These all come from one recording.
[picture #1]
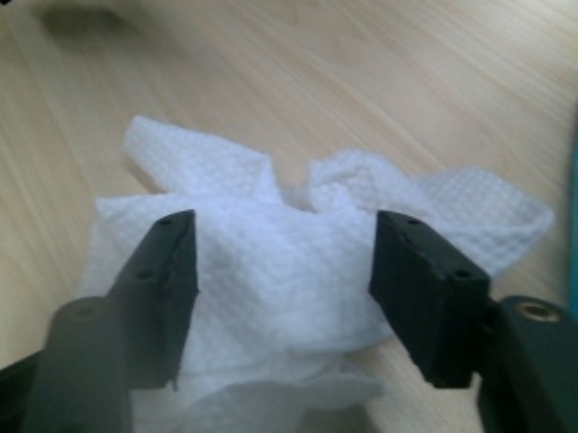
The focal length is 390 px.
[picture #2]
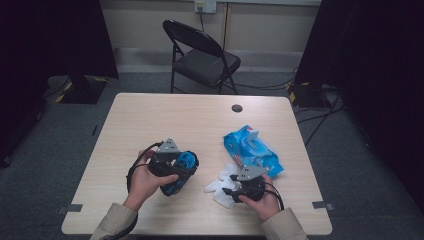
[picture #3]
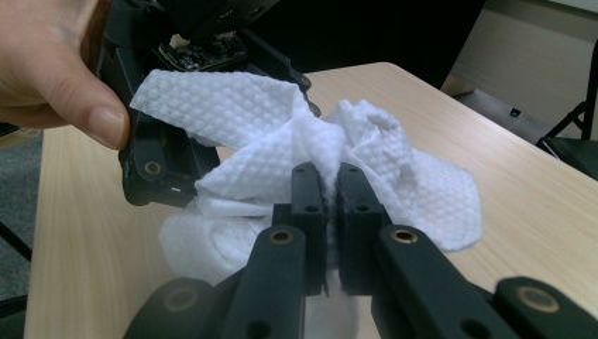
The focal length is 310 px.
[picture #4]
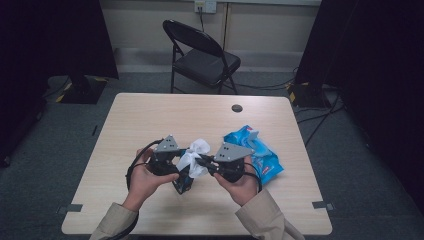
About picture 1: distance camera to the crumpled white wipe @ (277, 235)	10.9 centimetres
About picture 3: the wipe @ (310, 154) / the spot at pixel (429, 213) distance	4.1 centimetres
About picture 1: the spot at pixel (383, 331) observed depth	10.1 centimetres
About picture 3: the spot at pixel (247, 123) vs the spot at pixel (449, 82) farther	the spot at pixel (449, 82)
